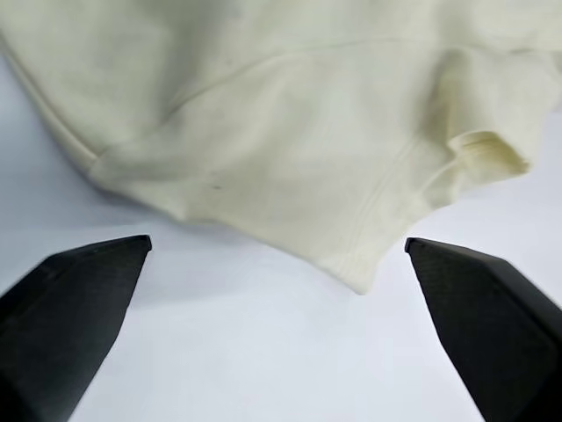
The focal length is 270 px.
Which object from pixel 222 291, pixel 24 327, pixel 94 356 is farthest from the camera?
pixel 222 291

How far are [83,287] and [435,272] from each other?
0.326 feet

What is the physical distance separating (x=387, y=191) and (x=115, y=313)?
5.19 inches

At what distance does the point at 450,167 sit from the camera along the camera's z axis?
14.9 cm

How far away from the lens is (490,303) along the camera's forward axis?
0.061 m

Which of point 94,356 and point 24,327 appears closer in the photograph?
point 24,327

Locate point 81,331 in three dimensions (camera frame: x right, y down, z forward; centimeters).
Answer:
(-5.0, 2.6, 6.6)

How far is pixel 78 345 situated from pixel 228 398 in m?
0.097

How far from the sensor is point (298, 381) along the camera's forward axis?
0.496ft

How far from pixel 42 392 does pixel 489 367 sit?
0.098 meters

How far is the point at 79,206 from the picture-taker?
101 millimetres

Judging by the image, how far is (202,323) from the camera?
12.8cm

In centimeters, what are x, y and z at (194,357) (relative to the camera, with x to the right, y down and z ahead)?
(-4.2, 6.4, 13.0)

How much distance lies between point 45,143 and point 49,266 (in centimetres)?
6.1

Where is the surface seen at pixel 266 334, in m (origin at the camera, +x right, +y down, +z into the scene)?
(-0.007, 0.057, 0.140)

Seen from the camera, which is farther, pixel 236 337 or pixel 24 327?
pixel 236 337

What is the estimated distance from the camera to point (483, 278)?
6.4 centimetres

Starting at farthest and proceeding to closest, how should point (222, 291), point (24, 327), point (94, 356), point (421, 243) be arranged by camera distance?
point (222, 291)
point (421, 243)
point (94, 356)
point (24, 327)

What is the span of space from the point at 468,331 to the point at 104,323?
0.098 metres

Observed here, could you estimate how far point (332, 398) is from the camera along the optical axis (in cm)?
15.9

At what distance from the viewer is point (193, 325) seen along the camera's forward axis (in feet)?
0.416

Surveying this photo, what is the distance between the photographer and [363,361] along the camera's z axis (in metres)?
0.161

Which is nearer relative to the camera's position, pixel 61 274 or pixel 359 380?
pixel 61 274
